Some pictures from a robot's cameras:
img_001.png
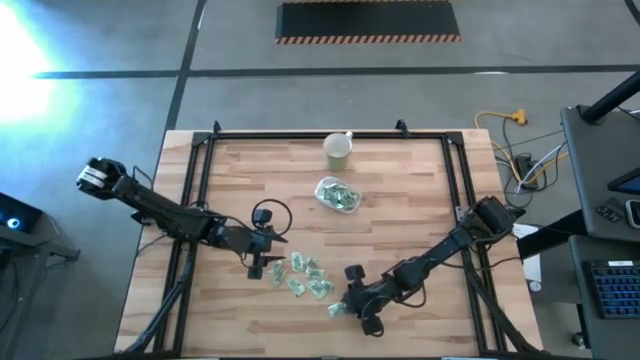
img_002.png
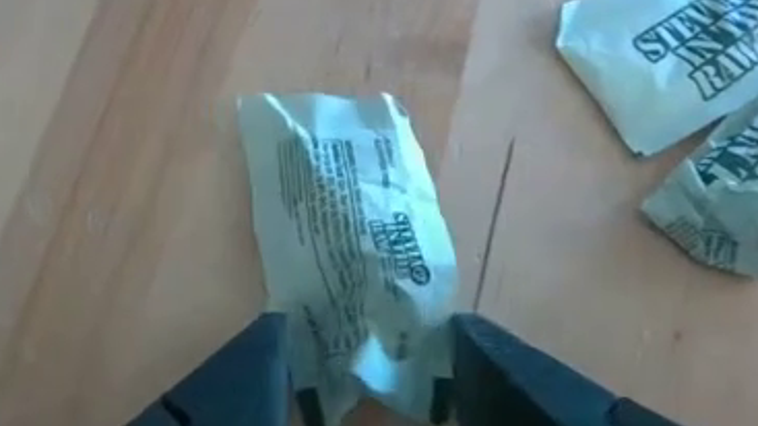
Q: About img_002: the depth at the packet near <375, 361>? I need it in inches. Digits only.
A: 4.0
